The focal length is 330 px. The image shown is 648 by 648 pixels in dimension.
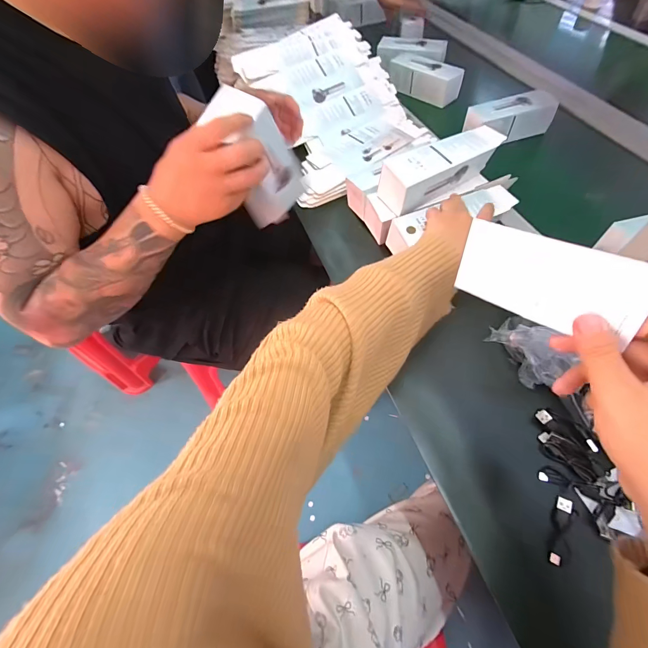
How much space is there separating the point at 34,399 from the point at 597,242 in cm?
171.3

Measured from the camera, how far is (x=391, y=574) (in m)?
0.464

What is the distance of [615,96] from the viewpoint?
3.783 feet

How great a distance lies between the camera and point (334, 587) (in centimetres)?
43.9

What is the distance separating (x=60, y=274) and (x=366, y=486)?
38.30 inches

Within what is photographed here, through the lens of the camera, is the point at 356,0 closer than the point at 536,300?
No

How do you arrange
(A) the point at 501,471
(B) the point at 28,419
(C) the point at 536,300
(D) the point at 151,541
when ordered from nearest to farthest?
1. (D) the point at 151,541
2. (C) the point at 536,300
3. (A) the point at 501,471
4. (B) the point at 28,419

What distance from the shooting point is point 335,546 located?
0.490 m

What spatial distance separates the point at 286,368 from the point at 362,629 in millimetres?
382

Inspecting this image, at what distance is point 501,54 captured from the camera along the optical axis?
2.771ft

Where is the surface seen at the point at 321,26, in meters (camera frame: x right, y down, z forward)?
(-0.006, -0.706, 0.788)

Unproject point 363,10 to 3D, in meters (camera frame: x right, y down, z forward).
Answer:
(0.121, -0.954, 1.008)

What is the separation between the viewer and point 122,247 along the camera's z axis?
40.3cm

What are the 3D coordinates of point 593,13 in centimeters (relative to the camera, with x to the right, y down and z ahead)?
(85.6, -98.7, 103.1)

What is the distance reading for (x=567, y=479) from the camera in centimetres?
35.1

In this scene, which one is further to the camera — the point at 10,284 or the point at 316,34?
the point at 316,34

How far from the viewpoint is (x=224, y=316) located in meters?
0.645

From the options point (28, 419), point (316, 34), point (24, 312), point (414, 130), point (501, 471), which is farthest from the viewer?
point (28, 419)

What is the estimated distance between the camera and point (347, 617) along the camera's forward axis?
421 millimetres

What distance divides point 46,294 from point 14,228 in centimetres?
7.7

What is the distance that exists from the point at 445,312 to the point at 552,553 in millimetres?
267

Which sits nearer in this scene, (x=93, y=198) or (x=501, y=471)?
(x=501, y=471)

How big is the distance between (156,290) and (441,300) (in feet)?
1.672
